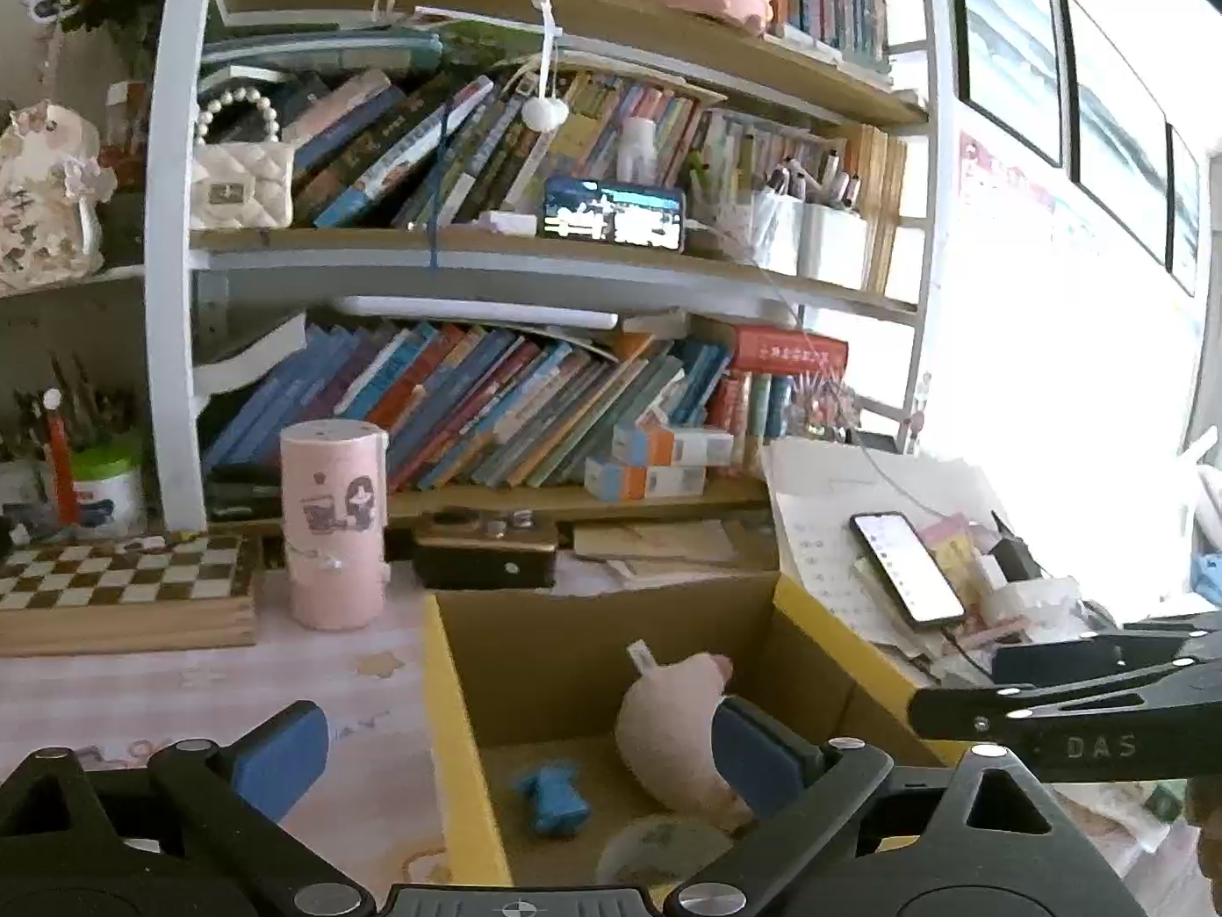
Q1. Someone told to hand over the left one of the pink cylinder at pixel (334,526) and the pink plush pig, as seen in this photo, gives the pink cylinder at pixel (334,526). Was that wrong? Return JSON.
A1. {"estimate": "no"}

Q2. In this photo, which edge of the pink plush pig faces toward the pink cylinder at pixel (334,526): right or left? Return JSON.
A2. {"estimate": "left"}

